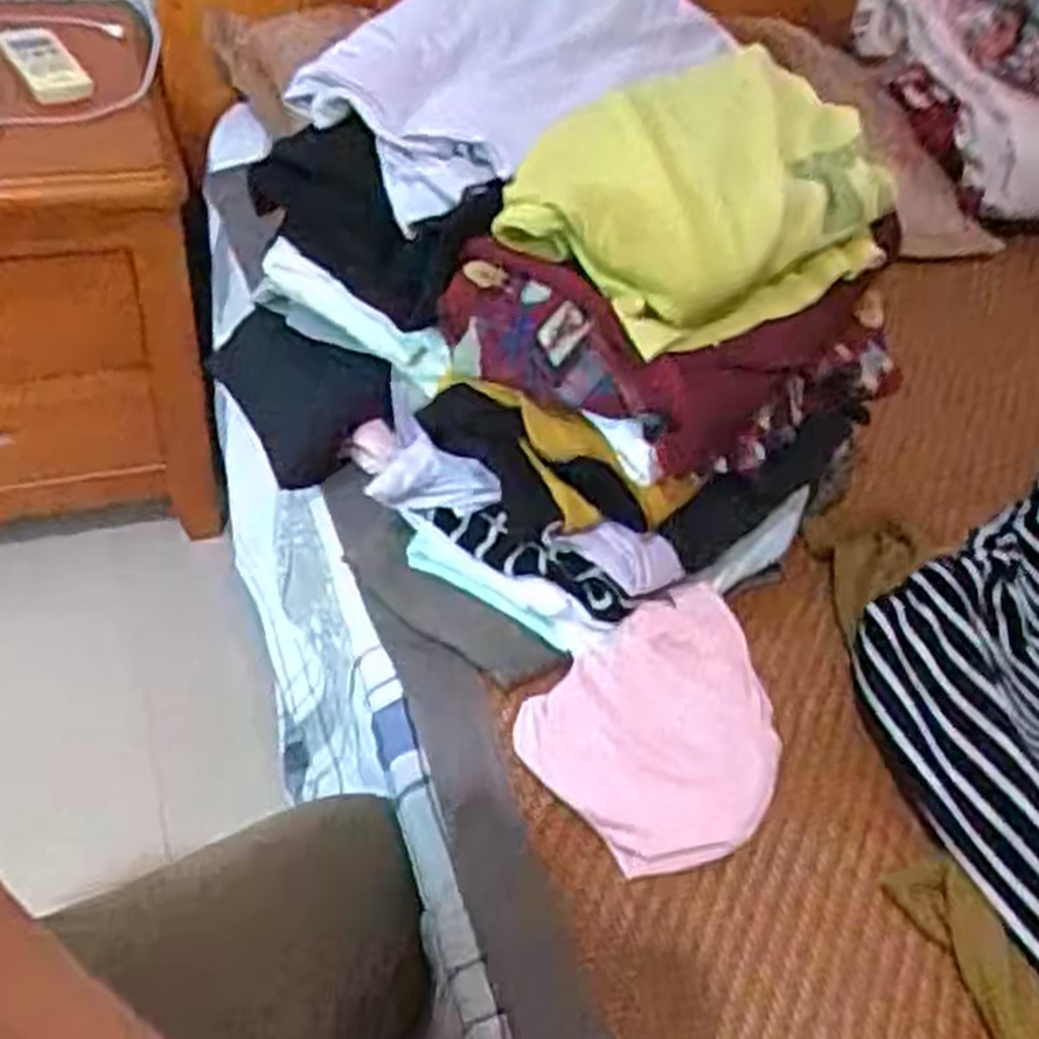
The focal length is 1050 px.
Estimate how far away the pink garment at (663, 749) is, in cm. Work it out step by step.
Edges: (534, 776), (737, 618)
Physical span ≈ 14.1 cm
Apparent span = √((737 - 534)² + (776 - 618)²) = 257 px
Depth = focal length × physical span / apparent span = 1050 × 14.1 / 257 = 57.6 cm
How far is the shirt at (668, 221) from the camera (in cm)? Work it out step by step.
Edges: (541, 257), (847, 105)
Physical span ≈ 18.0 cm
Apparent span = √((847 - 541)² + (257 - 105)²) = 342 px
Depth = focal length × physical span / apparent span = 1050 × 18.0 / 342 = 55.3 cm
